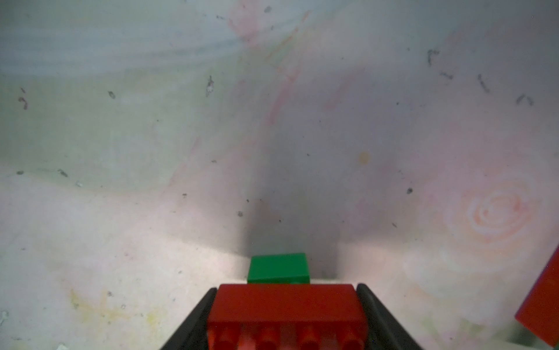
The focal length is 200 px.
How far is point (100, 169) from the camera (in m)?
0.10
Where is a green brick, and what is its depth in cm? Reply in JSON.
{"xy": [278, 268], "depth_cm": 10.6}
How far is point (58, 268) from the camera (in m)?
0.12
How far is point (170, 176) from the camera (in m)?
0.10
